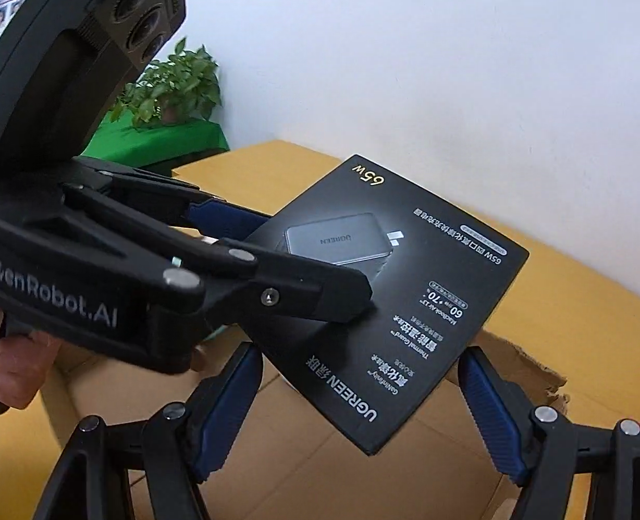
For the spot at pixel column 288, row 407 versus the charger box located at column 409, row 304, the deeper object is the spot at pixel column 288, row 407.
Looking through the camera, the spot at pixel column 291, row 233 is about 14.2cm away.
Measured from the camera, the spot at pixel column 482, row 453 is 24.6cm away.
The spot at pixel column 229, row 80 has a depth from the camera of 110.5cm.
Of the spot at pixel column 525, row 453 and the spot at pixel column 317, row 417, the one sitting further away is the spot at pixel column 317, row 417.
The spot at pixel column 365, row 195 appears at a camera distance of 15.0cm.
